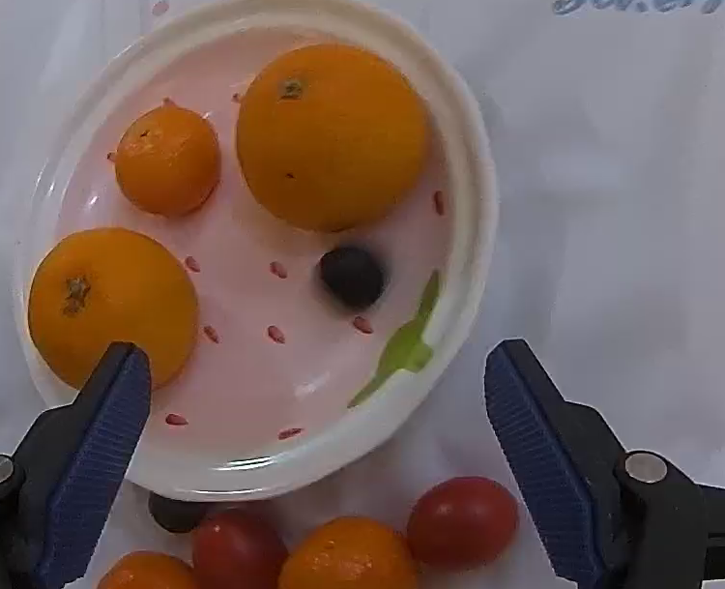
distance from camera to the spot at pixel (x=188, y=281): 0.210 m
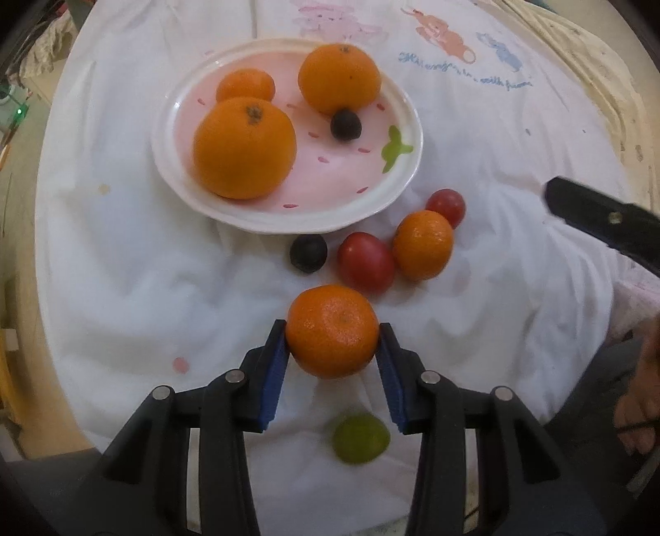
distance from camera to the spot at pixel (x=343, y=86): 0.147 m
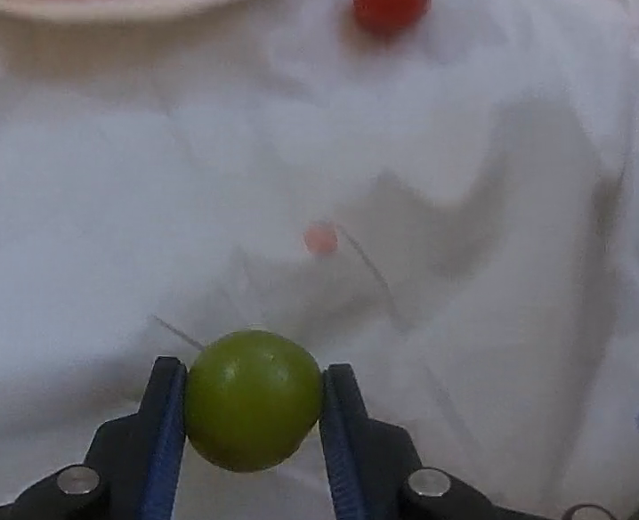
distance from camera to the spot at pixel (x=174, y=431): 0.099 m
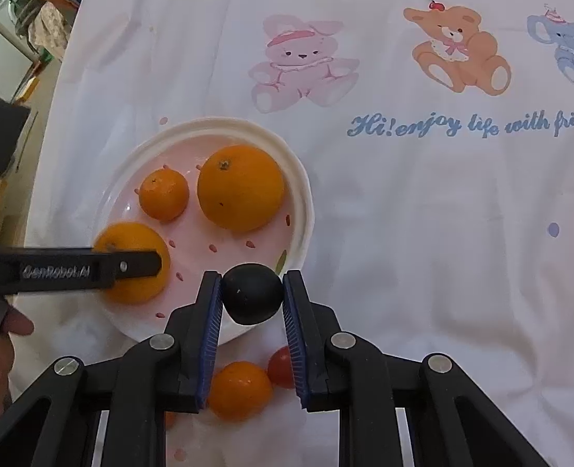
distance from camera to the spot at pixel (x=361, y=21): 0.289 m
